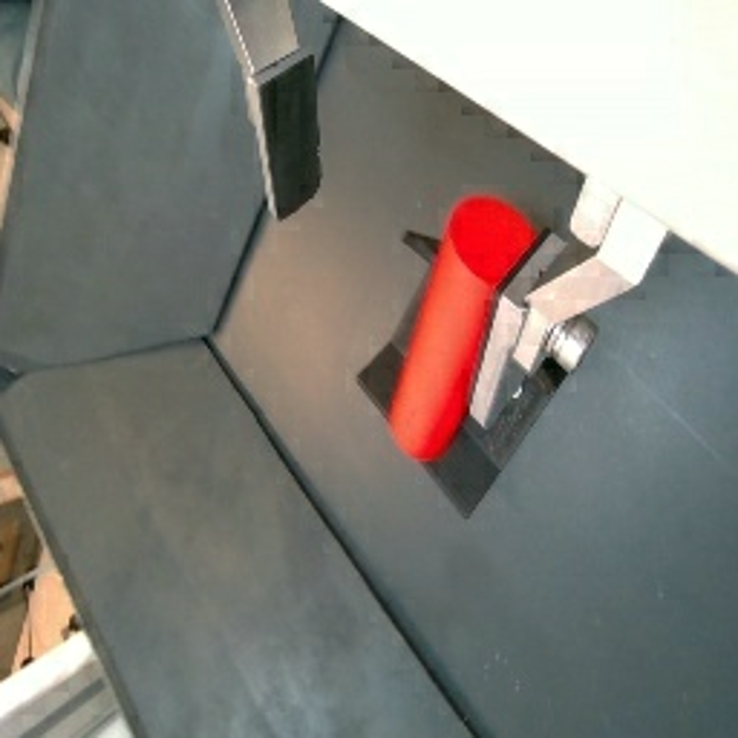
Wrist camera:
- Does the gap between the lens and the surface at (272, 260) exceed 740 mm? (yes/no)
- No
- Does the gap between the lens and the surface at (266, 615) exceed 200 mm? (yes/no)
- Yes
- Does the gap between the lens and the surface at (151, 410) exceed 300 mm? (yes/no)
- Yes
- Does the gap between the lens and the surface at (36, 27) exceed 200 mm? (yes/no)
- Yes
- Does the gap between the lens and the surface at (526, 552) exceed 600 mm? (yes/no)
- No
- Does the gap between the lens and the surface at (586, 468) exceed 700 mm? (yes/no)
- No
